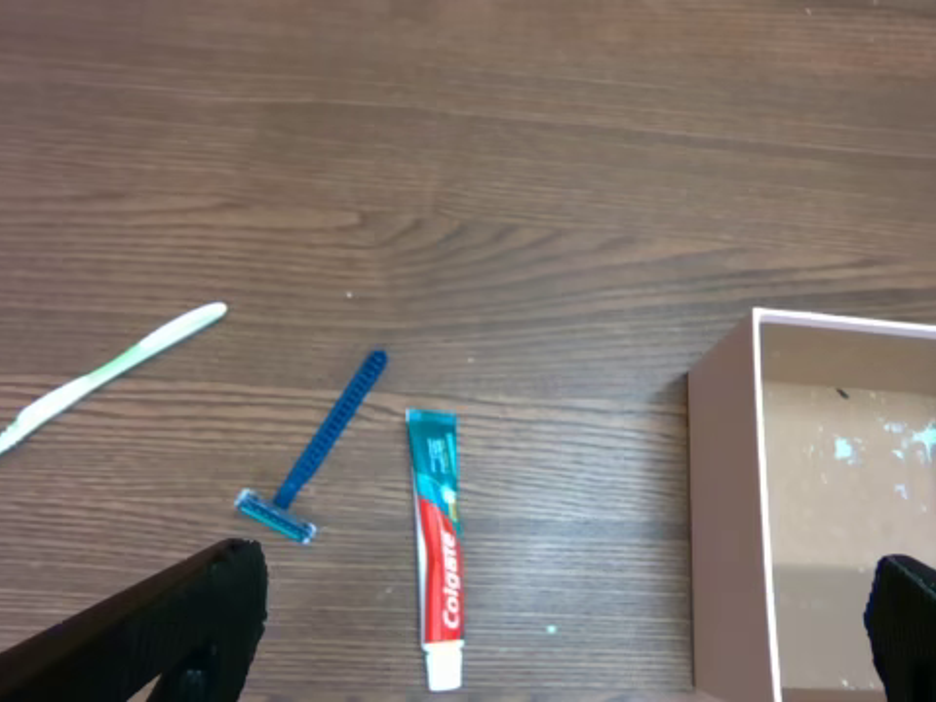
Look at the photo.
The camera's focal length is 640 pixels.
[request] Would it be wrong to say the gripper is to the left of the toothpaste tube seen at (433,426) in the wrist camera image?
[reply] Yes.
[request] Mirror the photo across its vertical centre line. From the blue razor seen at (264,509), which way is the toothpaste tube seen at (433,426) now, left or right?
[reply] Left.
[request] After mirroring the image left-to-right, on which side of the gripper, left or right, would the pale green toothbrush seen at (199,318) sit?
[reply] Right.
[request] If I tell the robot to shift its gripper leftward in the camera frame, will that help it reach the blue razor seen at (264,509)?
[reply] Yes.
